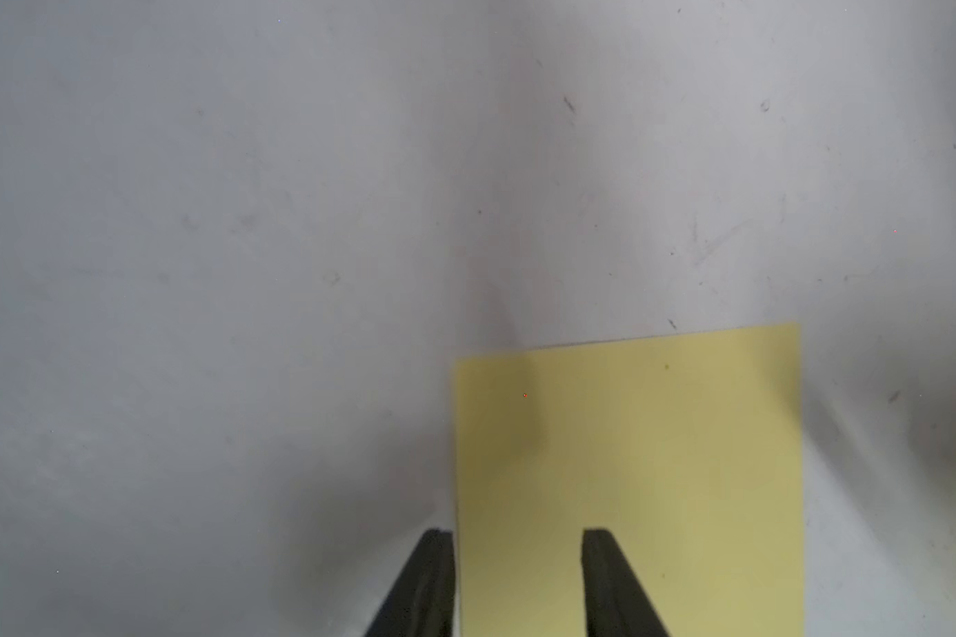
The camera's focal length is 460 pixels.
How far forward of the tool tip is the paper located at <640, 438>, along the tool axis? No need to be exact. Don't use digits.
three centimetres
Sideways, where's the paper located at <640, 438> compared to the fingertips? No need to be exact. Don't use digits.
right three centimetres
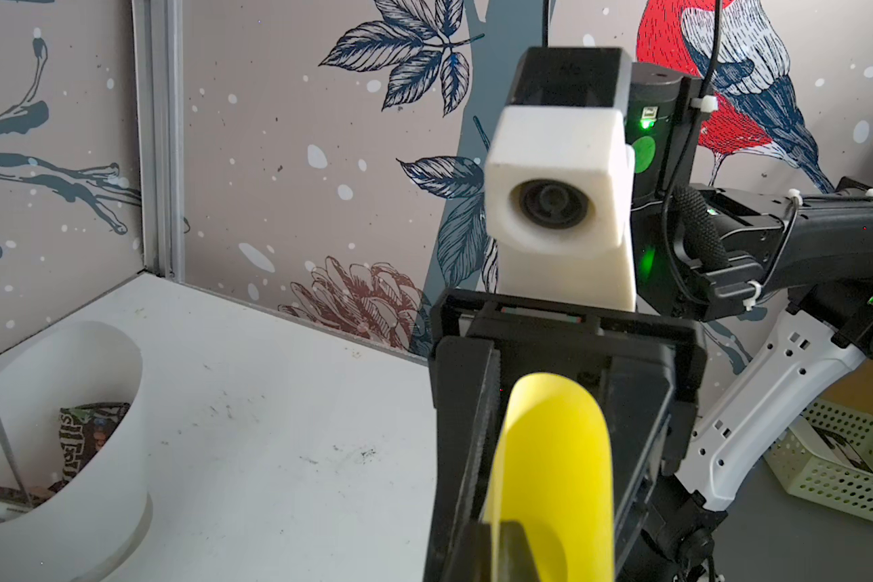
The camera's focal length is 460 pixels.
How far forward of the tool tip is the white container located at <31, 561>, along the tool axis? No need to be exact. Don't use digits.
fourteen centimetres
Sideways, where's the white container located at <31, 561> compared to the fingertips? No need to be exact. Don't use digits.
left thirty-three centimetres
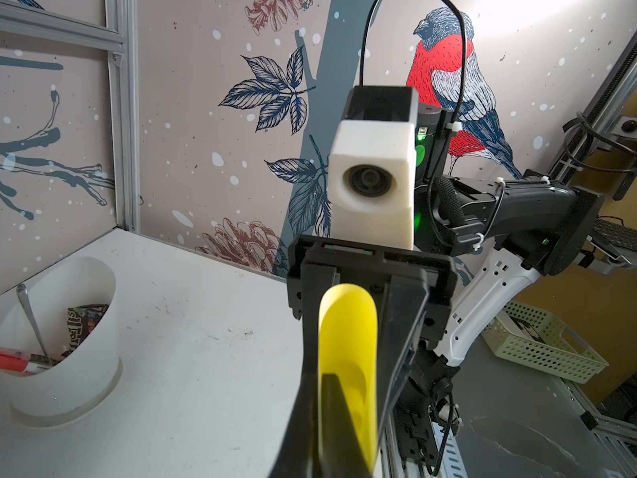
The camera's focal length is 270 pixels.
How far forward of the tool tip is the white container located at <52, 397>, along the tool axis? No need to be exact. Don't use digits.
fourteen centimetres
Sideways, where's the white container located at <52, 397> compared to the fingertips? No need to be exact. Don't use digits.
left thirty-three centimetres
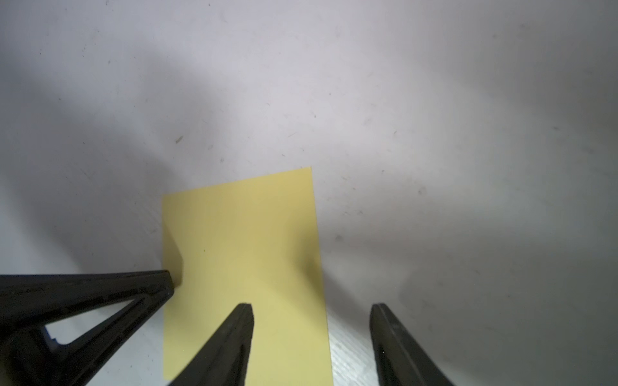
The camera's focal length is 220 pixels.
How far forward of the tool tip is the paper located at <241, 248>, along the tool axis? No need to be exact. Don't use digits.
five centimetres
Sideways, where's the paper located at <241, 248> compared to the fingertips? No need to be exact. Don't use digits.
left four centimetres
